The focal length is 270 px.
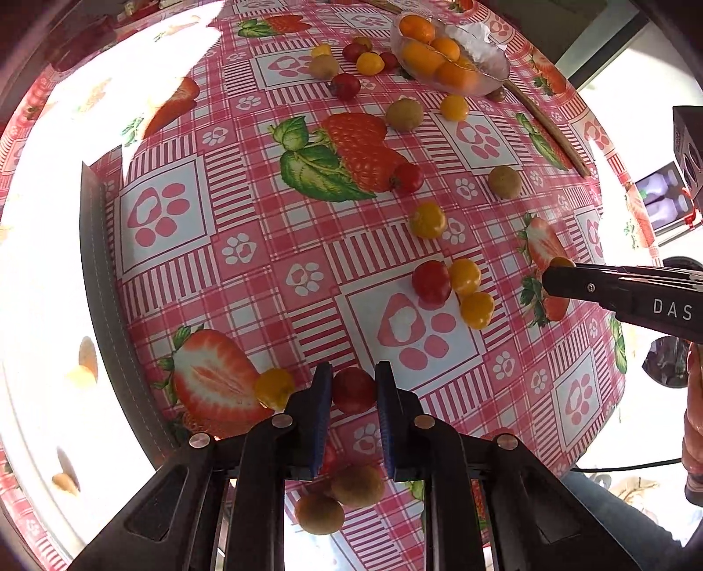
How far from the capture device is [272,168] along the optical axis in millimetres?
150

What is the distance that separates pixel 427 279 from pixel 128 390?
16.4 cm

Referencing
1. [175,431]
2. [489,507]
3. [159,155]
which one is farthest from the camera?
[159,155]

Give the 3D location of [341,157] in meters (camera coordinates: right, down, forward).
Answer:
(-0.008, -0.092, 0.159)

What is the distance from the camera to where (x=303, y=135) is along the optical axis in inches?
6.20

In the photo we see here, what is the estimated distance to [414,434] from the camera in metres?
0.07

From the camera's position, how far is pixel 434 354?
0.15 m

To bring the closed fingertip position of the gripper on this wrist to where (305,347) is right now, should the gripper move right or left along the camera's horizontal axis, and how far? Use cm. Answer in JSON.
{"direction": "left", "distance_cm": 2.5}

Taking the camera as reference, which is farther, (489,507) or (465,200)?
(465,200)

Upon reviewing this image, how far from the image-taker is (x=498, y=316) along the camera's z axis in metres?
0.16

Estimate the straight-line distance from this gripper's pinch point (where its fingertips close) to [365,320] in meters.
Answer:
0.03

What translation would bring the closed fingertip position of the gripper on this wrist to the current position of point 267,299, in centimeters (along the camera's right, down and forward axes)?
(-4.5, -3.5, 0.7)

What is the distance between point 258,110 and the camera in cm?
15.6

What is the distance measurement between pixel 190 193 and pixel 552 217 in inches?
11.22

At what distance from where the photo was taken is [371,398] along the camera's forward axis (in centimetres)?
11.5

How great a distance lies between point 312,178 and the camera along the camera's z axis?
6.02 inches

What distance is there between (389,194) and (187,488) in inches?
6.82

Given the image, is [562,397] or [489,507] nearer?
[489,507]

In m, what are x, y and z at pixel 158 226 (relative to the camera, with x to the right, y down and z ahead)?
(-0.120, -0.045, 0.131)

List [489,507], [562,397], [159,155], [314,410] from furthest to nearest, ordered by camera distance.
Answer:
[562,397] → [159,155] → [314,410] → [489,507]

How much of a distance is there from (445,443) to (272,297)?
10.8cm

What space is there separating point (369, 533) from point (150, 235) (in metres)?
0.23

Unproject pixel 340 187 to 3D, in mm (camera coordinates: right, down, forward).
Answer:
(-8, -68, 155)

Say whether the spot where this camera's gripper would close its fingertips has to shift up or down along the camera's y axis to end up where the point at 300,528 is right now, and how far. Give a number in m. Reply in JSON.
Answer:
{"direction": "down", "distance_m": 0.102}

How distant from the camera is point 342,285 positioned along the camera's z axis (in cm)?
14.5

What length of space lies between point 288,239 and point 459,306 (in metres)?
0.11

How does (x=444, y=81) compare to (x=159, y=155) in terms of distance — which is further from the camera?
(x=444, y=81)
